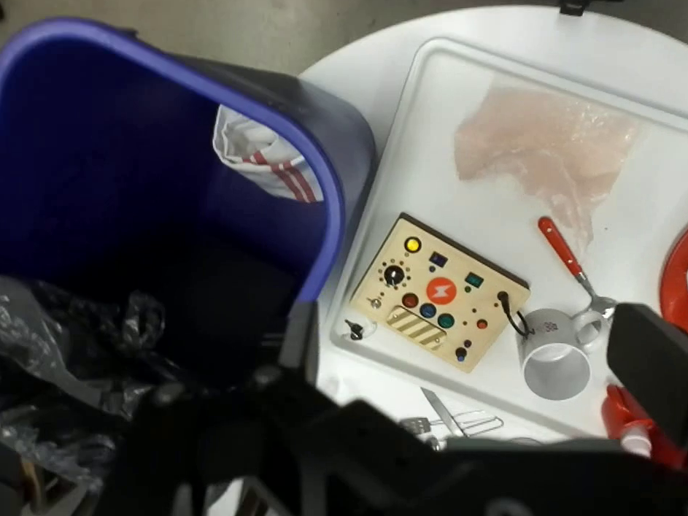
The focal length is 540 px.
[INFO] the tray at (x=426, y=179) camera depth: 70.2 cm
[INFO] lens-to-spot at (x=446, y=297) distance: 73.3 cm
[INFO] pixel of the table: (x=550, y=39)
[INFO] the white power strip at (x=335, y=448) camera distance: can't see any white power strip
